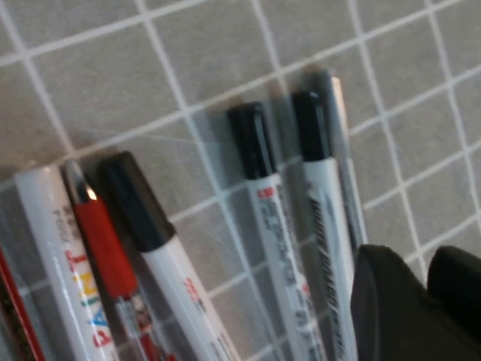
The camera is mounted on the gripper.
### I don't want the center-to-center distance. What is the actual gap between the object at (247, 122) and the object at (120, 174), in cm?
4

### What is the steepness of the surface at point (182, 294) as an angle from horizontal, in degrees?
14

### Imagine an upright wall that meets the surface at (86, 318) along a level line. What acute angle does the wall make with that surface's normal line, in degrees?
10

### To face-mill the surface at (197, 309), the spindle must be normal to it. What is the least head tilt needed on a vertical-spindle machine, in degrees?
9

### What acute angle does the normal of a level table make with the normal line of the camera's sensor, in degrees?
25

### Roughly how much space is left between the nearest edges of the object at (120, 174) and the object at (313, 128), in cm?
7

